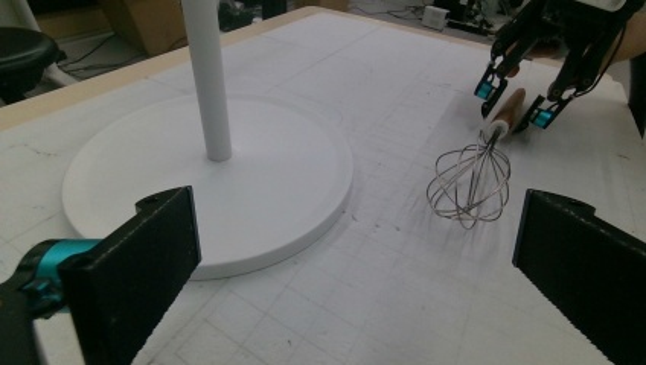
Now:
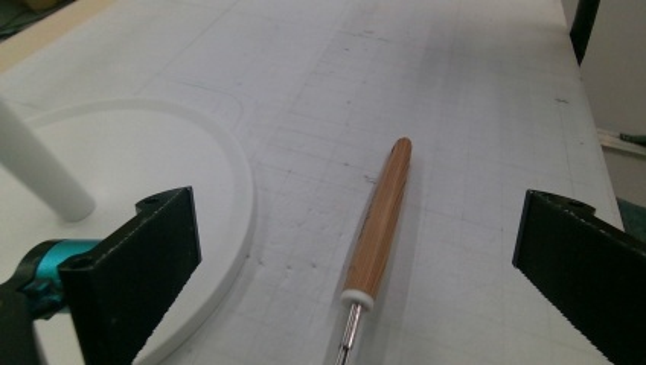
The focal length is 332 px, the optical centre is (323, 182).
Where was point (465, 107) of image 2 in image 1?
[531, 146]
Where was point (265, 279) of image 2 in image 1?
[358, 229]
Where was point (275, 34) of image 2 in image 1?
[369, 74]
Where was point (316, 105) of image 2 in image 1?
[402, 125]
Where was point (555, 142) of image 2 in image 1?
[616, 184]
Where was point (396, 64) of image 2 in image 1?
[470, 109]
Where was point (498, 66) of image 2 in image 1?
[562, 123]
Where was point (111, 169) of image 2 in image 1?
[244, 135]
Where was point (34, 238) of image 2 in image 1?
[188, 166]
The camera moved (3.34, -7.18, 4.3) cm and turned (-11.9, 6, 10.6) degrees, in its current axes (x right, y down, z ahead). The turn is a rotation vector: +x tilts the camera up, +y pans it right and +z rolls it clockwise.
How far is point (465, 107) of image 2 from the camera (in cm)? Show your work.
Match in image 1: (531, 146)
Lens distortion: small
Without the rotation = (531, 146) rotated by (11.9, -6, -10.6) degrees = (479, 43)
Parallax in y = 43 - 107 = -64 px
Pixels from centre = 43 - 182 = -139 px
Depth = (focal length * move down - pixels from centre * move ahead) / parallax = (332 * (-7.18) - (-139) * 4.3) / (-64) = (-2383.76 - (-597.7)) / (-64) = -1786.06 / (-64) = 27.9 cm
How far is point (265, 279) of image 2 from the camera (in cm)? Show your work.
Match in image 1: (358, 229)
Lens distortion: small
Without the rotation = (358, 229) rotated by (11.9, -6, -10.6) degrees = (325, 156)
Parallax in y = 156 - 279 = -123 px
Pixels from centre = 156 - 182 = -26 px
Depth = (focal length * move down - pixels from centre * move ahead) / parallax = (332 * (-7.18) - (-26) * 4.3) / (-123) = (-2383.76 - (-111.8)) / (-123) = -2271.96 / (-123) = 18.5 cm
